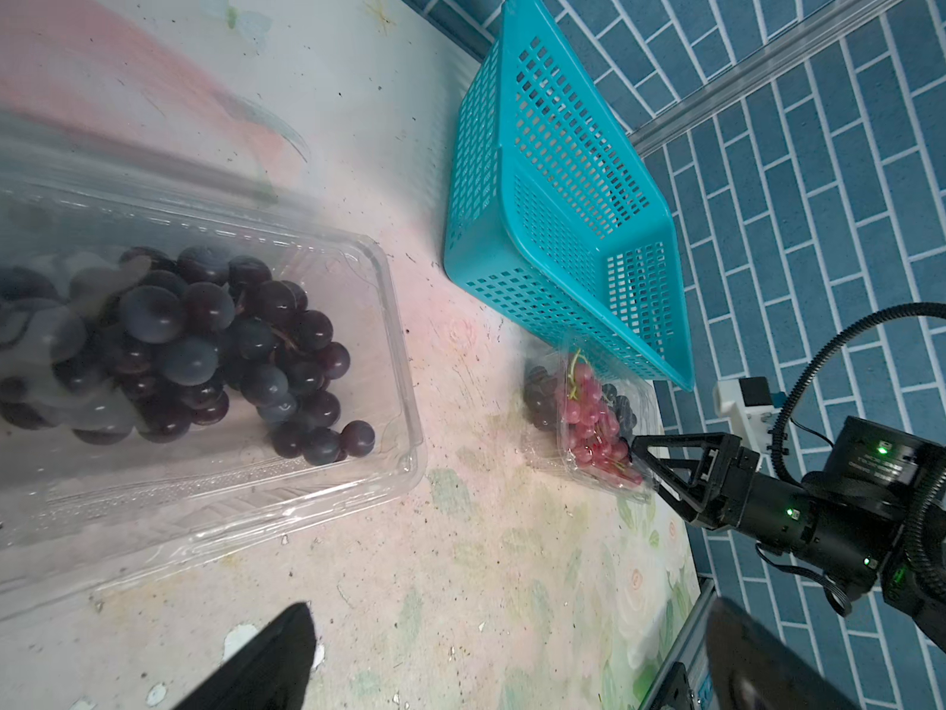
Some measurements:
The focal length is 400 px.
<question>Would the gripper still be short of the red-grape container at pixel (73, 518) after advancing 90 mm in the direction it points? Answer yes or no.</question>
<answer>no</answer>
<question>does the gripper need to shift right to line up with the red-grape container at pixel (73, 518)
Answer yes or no.</question>
<answer>no</answer>
